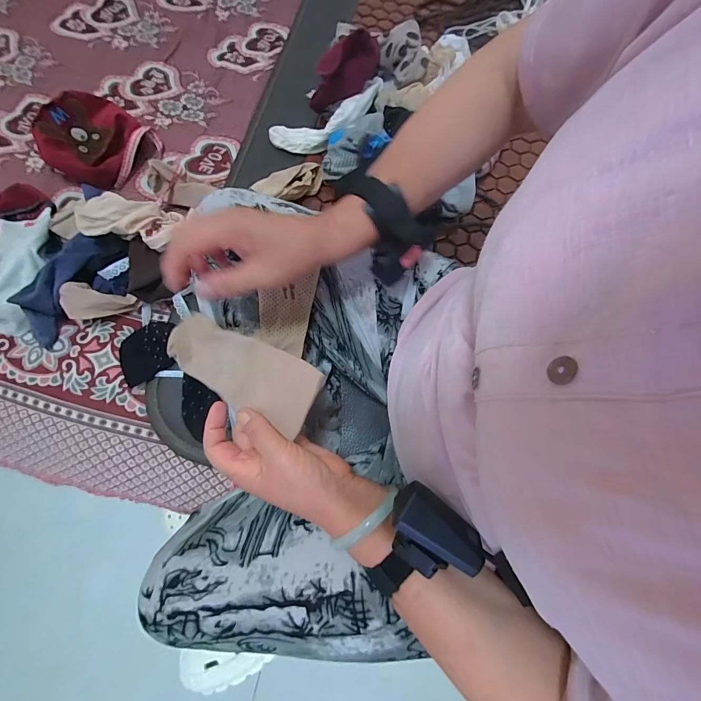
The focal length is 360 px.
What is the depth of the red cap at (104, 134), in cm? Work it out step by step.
Opposite edges: (42, 105), (136, 171)
Actual span ≈ 18.7 cm
Apparent span = √((136 - 42)² + (171 - 105)²) = 115 px
Distance from the camera = focal length × actual span / apparent span = 360 × 18.7 / 115 = 58.5 cm
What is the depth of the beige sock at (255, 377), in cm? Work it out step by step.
Opposite edges: (168, 339), (312, 405)
Actual span ≈ 16.7 cm
Apparent span = √((312 - 168)² + (405 - 339)²) = 158 px
Distance from the camera = focal length × actual span / apparent span = 360 × 16.7 / 158 = 38.1 cm
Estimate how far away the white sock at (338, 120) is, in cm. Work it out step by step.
Opposite edges: (269, 139), (383, 84)
Actual span ≈ 20.5 cm
Apparent span = √((383 - 269)² + (139 - 84)²) = 127 px
Distance from the camera = focal length × actual span / apparent span = 360 × 20.5 / 127 = 58.1 cm
